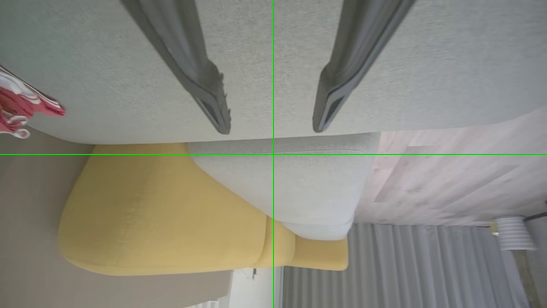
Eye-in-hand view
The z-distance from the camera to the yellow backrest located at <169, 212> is 635 mm.
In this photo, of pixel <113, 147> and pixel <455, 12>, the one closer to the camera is pixel <455, 12>.
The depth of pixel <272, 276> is 2609 mm.
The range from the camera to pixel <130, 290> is 819 mm.
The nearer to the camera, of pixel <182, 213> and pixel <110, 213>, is pixel <110, 213>.
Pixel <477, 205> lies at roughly 1956 mm from the camera.
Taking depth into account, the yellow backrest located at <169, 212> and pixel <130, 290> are 504 mm apart.
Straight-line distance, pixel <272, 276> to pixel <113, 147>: 2612 mm.
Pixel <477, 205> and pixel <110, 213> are 2837 mm apart.
